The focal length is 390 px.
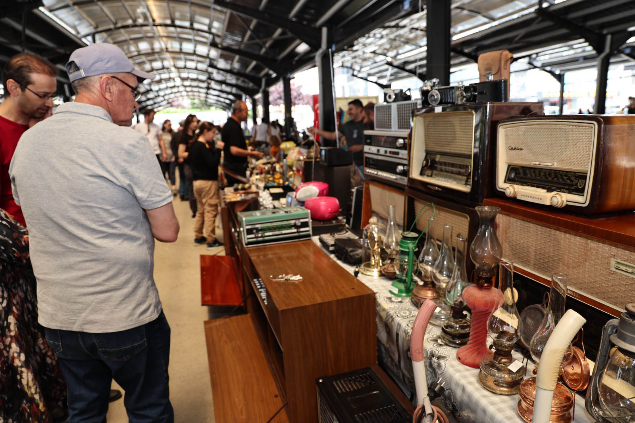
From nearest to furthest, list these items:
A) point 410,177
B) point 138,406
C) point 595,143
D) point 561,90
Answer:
1. point 595,143
2. point 138,406
3. point 410,177
4. point 561,90

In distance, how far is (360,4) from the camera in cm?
602

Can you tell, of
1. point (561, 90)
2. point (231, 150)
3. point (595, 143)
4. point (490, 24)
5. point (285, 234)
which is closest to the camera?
point (595, 143)

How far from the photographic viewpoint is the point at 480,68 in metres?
1.72

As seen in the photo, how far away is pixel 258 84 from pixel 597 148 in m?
15.2

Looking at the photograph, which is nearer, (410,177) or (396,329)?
(396,329)

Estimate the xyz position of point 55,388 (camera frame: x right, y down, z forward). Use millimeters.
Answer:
(-1362, 921, 2021)

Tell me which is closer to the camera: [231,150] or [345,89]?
[231,150]

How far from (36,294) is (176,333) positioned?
4.34ft

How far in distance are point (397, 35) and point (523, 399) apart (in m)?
8.17

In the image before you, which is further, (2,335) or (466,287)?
(2,335)

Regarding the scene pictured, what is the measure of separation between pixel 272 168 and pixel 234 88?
679 inches

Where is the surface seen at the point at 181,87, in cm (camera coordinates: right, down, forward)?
(-883, -808, 2527)

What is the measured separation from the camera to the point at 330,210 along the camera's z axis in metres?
2.68

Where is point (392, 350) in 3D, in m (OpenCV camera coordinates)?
(0.30, 0.56, 1.57)

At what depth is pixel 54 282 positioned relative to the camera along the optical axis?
1.30m

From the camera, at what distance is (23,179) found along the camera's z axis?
124 cm

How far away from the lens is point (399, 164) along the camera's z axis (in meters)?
2.03

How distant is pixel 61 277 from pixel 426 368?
1.26 meters

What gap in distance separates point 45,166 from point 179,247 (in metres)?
4.24

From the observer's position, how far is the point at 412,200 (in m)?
1.92

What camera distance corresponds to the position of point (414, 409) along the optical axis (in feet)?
4.17

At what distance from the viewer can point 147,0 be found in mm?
7926
